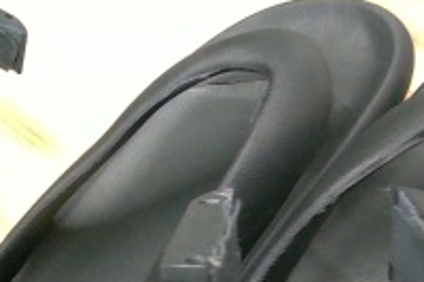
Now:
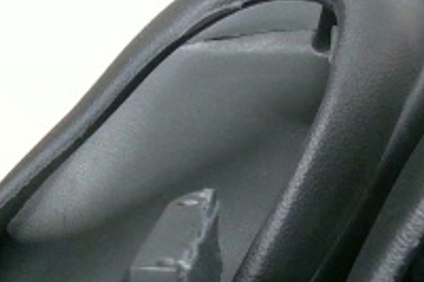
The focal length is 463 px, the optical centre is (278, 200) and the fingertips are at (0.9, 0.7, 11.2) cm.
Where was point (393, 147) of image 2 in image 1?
[330, 163]
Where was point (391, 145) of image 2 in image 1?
[329, 163]
